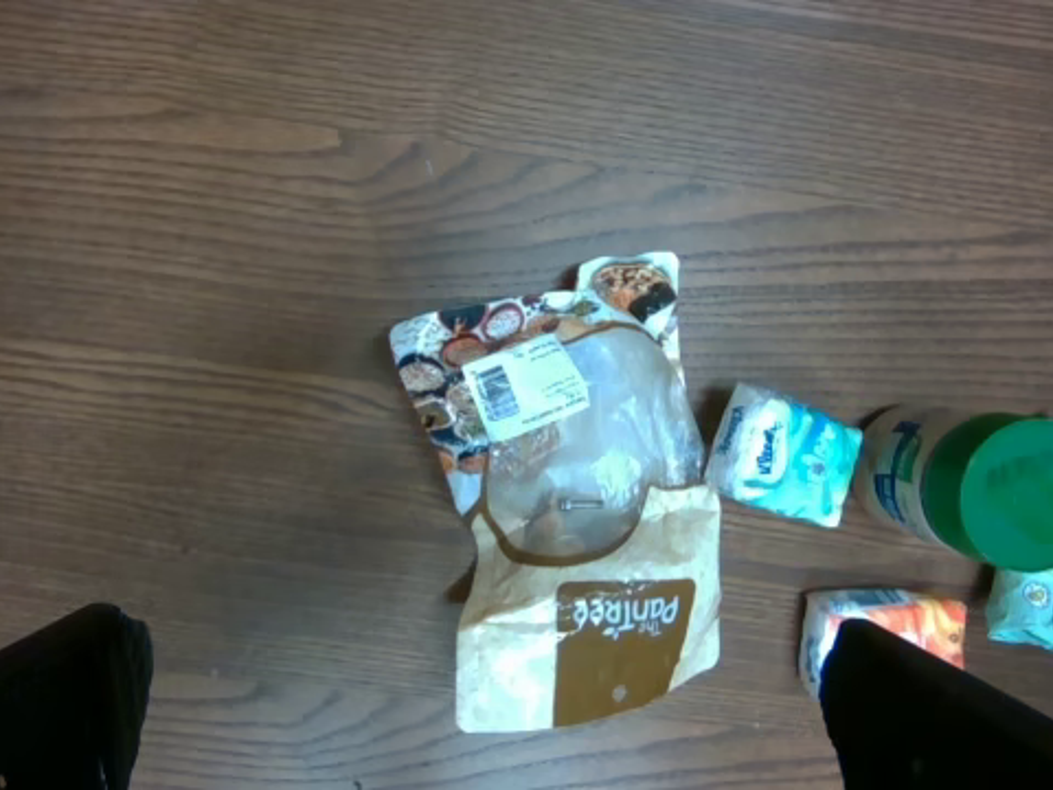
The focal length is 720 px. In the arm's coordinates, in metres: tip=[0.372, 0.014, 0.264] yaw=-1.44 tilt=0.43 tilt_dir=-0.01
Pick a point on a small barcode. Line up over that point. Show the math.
Small barcode: pixel (501, 404)
Going straight down, the gripper lands at: (445, 452)
Gap right in the picture: about 0.024 m
Gap up in the picture: about 0.023 m
Picture right, in the arm's axes = (cos(yaw), sin(yaw)) = (cos(-1.44), sin(-1.44)) = (0.130, -0.991)
Picture up, in the arm's axes = (-sin(yaw), cos(yaw)) = (0.991, 0.130)
Move = gap right * picture right + gap up * picture up = 0.024 * (0.130, -0.991) + 0.023 * (0.991, 0.130) = (0.026, -0.021) m
Target = tip + move = (0.372, 0.014) + (0.026, -0.021) = (0.398, -0.007) m
Length of the move = sqrt(0.026^2 + (-0.021)^2) = 0.033 m
Lined up to begin with (within 0.02 m)? 0.033 >= 0.02, so no
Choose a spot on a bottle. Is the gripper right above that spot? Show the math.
Bottle: pixel (988, 481)
Going straight down, the gripper lands at: (445, 452)
Gap right in the picture: about 0.224 m
Gap up in the picture: about -0.005 m
Picture right, in the arm's axes = (cos(yaw), sin(yaw)) = (cos(-1.44), sin(-1.44)) = (0.130, -0.991)
Picture up, in the arm's axes = (-sin(yaw), cos(yaw)) = (0.991, 0.130)
Move = gap right * picture right + gap up * picture up = 0.224 * (0.130, -0.991) + (-0.005) * (0.991, 0.130) = (0.024, -0.223) m
Target = tip + move = (0.372, 0.014) + (0.024, -0.223) = (0.396, -0.209) m
Length of the move = sqrt(0.024^2 + (-0.223)^2) = 0.224 m
Lined up (within 0.02 m)? 0.224 >= 0.02, so no
